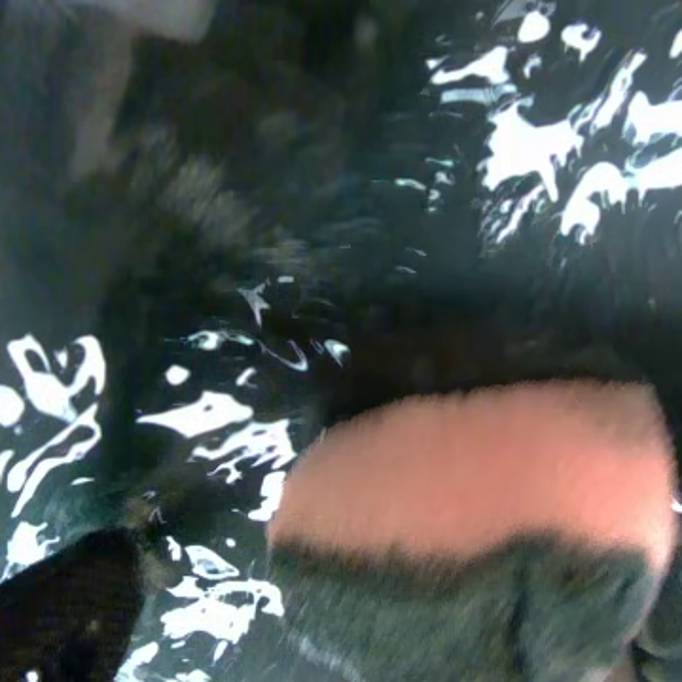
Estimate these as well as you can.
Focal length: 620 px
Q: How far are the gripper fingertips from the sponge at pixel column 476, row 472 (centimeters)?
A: approx 2.6 cm
